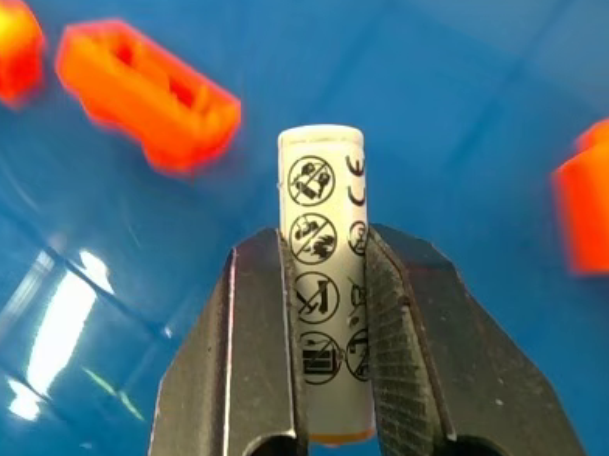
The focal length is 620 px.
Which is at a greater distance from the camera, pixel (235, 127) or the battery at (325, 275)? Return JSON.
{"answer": "pixel (235, 127)"}
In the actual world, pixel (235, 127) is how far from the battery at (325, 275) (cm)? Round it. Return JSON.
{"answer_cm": 7}
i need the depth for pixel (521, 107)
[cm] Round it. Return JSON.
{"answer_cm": 16}
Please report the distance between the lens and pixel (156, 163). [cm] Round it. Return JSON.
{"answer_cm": 15}
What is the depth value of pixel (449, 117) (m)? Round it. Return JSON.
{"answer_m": 0.16}
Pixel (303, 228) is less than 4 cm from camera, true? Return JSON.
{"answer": false}
